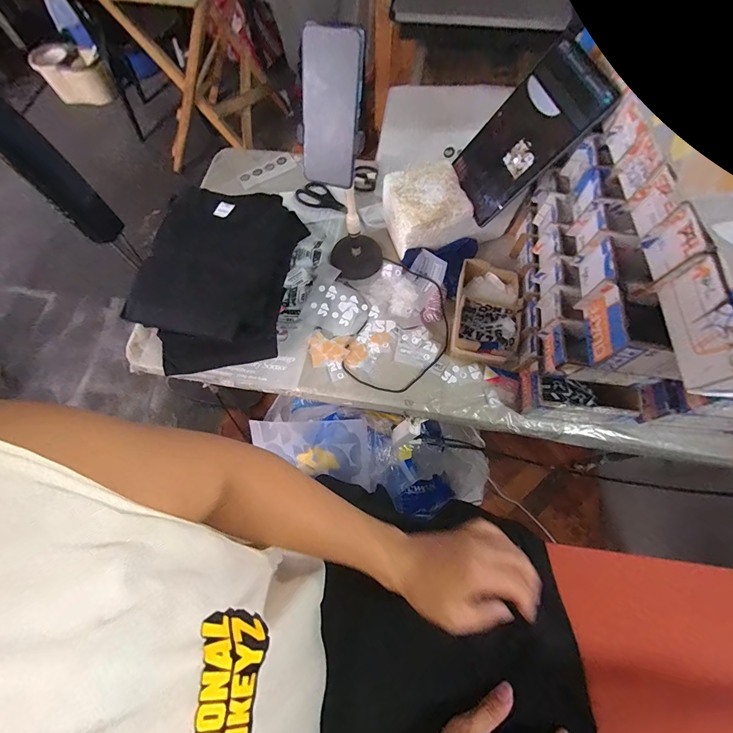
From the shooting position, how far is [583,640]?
0.423m

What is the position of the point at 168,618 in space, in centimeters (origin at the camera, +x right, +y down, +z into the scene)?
(-9.2, 11.8, 16.4)

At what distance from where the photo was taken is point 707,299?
360mm

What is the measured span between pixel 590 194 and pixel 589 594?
55.1 centimetres

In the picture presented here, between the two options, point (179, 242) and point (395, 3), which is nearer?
point (179, 242)

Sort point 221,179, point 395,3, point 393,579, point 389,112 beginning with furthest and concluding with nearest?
point 395,3 > point 389,112 > point 221,179 > point 393,579

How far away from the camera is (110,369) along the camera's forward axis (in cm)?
142.3

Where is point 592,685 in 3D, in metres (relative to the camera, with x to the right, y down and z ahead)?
(0.269, 0.379, 0.418)

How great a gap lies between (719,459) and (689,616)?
1.062 feet

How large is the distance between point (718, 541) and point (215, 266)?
116.1cm

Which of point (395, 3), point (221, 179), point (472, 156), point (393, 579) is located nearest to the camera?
point (393, 579)

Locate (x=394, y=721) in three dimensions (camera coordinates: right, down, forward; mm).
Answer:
(30, 378, 374)

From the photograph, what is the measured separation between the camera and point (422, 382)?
0.642m

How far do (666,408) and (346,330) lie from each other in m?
0.547

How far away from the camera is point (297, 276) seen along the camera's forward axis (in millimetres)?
744

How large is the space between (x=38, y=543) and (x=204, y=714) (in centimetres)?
11.0

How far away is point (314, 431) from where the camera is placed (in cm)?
83.0

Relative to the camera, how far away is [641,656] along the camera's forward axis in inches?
16.04

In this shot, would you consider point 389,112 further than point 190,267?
Yes

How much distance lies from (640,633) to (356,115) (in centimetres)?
71.8

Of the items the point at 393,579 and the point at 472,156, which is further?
the point at 472,156

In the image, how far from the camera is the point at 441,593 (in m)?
0.335

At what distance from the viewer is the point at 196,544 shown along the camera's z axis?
0.692ft
